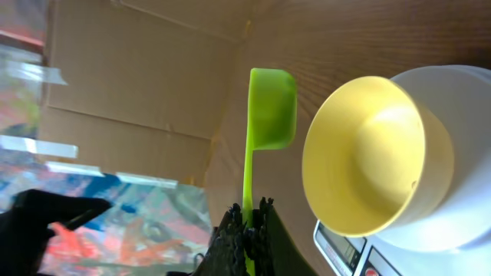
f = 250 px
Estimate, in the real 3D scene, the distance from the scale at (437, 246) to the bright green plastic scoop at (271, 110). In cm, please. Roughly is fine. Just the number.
15
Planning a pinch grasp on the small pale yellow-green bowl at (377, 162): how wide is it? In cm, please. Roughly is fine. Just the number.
11
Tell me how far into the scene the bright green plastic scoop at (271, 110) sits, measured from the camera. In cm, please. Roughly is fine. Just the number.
12
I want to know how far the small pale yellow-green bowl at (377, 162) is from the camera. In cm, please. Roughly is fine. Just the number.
20
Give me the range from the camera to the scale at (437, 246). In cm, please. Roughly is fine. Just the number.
16
